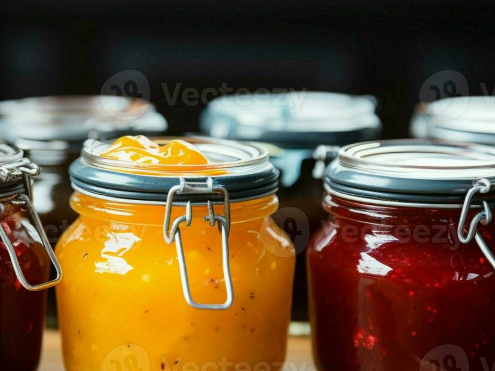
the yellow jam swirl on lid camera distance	620 millimeters
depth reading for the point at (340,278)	615 millimeters
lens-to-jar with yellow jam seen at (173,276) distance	596 millimeters
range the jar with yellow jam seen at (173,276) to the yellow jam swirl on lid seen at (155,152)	58 millimeters
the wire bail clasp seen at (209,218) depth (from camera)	585 millimeters
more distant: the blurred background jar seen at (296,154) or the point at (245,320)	the blurred background jar seen at (296,154)
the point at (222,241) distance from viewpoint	592 millimeters
